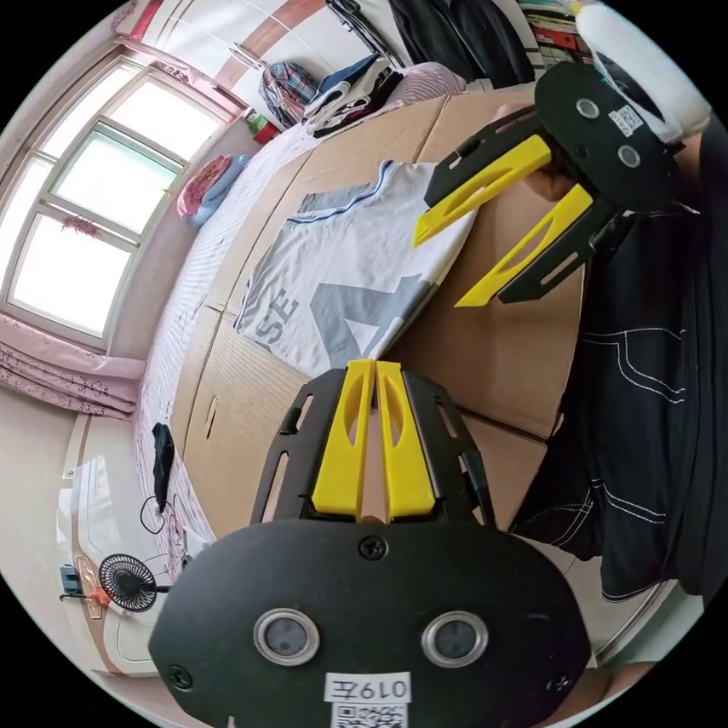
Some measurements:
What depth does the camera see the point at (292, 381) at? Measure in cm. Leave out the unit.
50.3
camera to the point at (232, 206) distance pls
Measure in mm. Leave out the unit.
1670
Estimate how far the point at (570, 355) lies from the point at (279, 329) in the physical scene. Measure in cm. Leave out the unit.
57.0
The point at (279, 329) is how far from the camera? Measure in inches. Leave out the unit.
21.9
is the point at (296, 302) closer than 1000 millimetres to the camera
yes
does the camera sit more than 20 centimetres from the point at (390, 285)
yes
